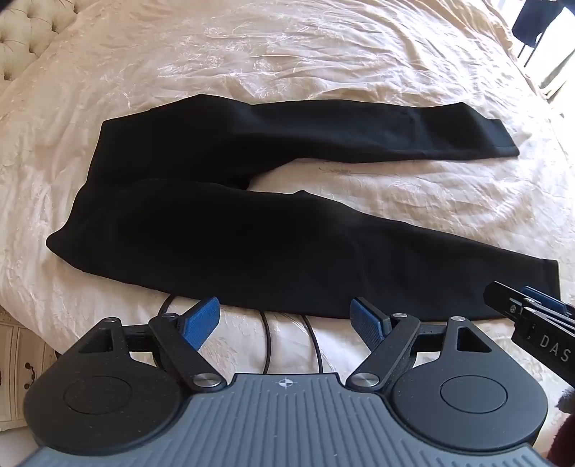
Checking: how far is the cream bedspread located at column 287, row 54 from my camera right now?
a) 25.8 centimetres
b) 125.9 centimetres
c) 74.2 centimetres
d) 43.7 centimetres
d)
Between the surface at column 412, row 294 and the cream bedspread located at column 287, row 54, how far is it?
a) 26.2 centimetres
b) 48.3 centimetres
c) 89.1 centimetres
b)
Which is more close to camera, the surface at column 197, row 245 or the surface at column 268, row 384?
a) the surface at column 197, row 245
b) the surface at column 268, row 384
b)
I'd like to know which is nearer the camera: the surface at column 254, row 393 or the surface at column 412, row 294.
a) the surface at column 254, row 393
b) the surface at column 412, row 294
a)
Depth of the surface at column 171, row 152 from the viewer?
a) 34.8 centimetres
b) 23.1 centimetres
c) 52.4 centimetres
a)
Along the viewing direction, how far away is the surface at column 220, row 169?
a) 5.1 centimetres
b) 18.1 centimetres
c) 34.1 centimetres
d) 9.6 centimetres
c)
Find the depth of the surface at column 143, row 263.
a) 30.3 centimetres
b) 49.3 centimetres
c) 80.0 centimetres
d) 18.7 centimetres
a)
